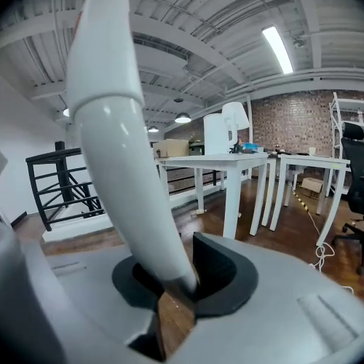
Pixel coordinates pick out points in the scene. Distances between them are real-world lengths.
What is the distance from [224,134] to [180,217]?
1137 mm

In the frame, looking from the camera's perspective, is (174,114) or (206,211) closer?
(206,211)

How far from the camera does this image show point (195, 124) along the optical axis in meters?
4.500

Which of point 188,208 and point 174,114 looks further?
point 174,114

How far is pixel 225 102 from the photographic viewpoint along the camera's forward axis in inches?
116.83

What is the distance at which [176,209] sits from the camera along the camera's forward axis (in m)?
1.603

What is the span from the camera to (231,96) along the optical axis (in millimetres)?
2723

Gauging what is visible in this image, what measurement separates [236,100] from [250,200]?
314.7 centimetres

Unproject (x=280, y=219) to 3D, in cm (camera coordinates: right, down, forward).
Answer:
(115.6, 45.6, 99.5)

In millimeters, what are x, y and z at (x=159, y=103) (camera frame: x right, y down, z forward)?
(-970, -3191, 3882)

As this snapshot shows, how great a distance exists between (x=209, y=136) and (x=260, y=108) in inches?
125.18

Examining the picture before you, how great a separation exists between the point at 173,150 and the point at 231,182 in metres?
0.528

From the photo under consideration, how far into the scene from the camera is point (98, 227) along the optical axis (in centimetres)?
111.2

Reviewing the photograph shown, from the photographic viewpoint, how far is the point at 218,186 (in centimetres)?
222.4

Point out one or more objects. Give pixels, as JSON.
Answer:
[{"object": "thick white handle", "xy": [114, 142]}]

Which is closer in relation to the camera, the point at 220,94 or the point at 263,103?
the point at 263,103

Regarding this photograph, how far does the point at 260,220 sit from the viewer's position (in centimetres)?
106.9

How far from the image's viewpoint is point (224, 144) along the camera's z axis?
1.768 ft
